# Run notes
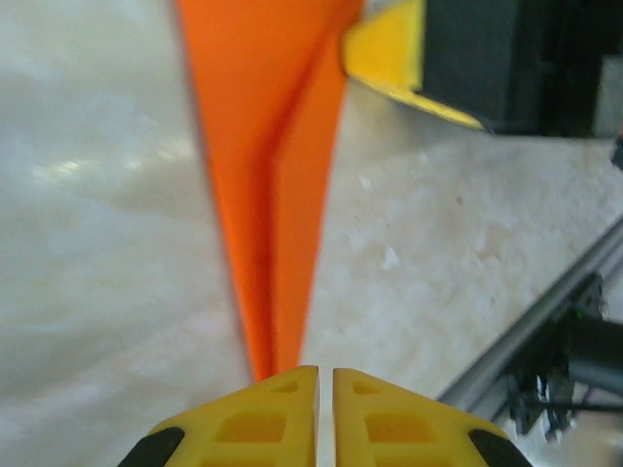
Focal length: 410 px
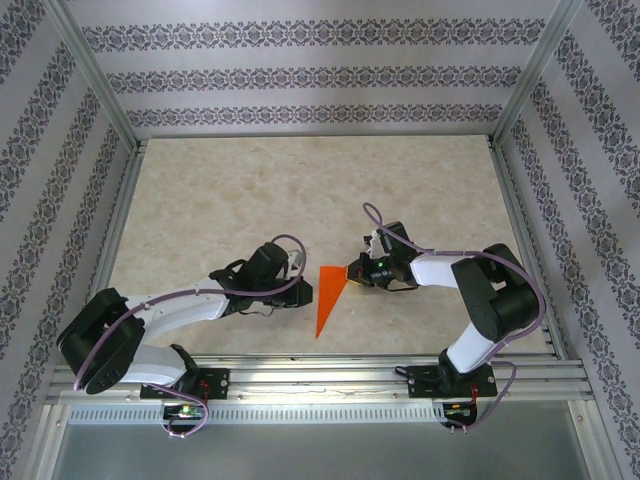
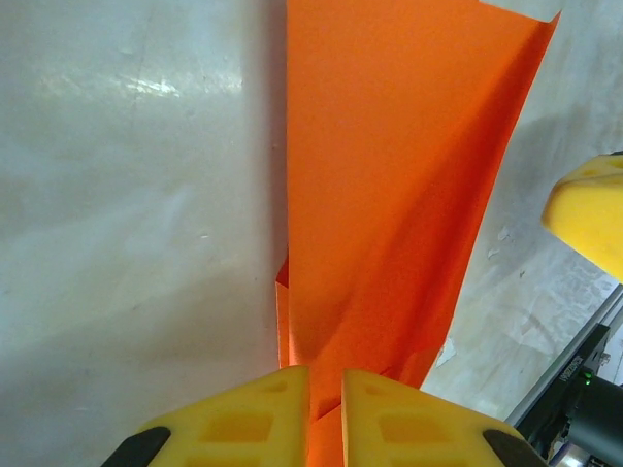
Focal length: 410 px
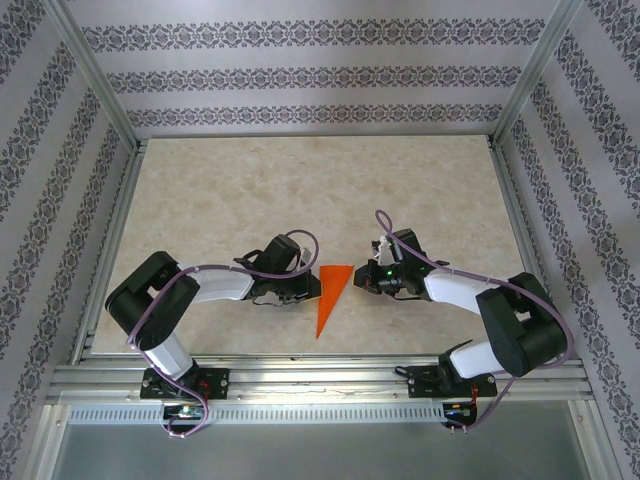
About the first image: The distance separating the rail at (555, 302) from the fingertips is 34 cm.
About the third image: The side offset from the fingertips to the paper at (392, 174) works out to 2 cm to the right.
